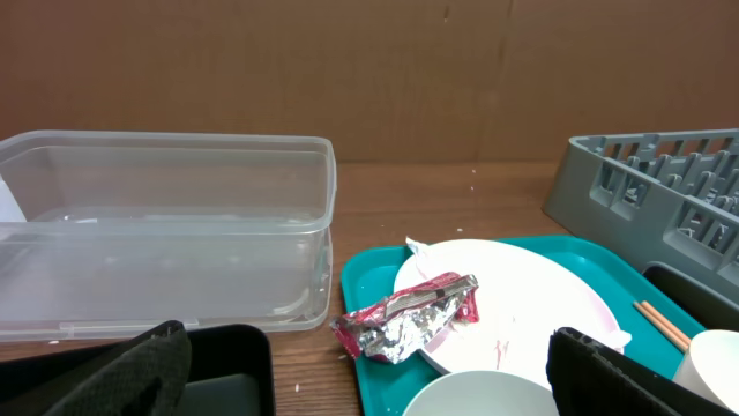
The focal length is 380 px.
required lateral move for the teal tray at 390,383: Right.
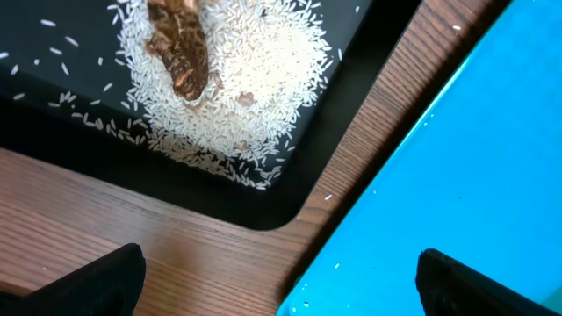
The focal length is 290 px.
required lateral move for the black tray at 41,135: Left.
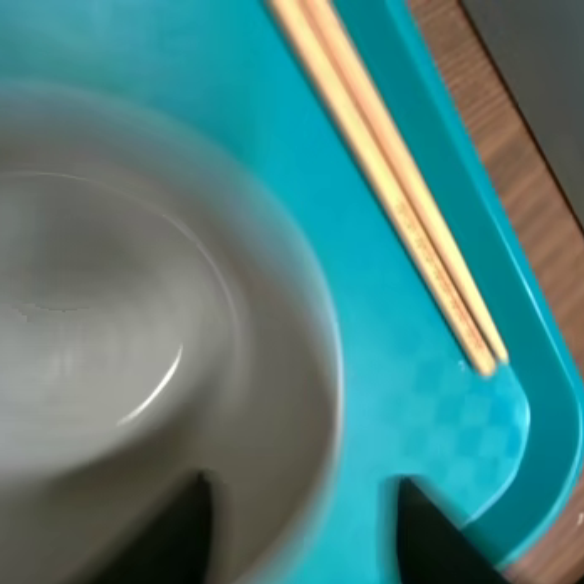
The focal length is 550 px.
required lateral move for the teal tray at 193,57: Left.
